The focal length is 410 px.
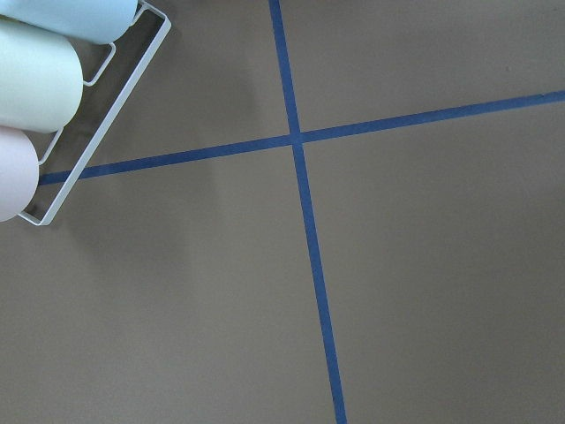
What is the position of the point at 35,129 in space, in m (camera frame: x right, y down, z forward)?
(-0.180, -0.062, 0.299)

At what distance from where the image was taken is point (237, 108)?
389mm

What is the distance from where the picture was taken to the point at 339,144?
38.8cm

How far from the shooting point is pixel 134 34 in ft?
1.272

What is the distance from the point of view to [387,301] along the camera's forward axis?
388mm

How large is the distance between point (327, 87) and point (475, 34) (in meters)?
0.148

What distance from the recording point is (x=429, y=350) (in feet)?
1.271

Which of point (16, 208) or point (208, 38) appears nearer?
point (16, 208)

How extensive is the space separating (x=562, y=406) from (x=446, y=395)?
0.111 metres

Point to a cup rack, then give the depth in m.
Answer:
(107, 121), 0.386 m

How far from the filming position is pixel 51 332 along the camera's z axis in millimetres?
394

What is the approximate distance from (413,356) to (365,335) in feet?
0.164

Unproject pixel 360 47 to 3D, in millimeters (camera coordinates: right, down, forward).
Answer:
(73, -158, 387)

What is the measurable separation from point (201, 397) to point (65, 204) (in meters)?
0.226

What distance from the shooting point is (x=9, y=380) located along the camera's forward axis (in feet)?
1.294

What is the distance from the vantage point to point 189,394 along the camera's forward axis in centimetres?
39.2

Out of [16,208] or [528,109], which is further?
[528,109]
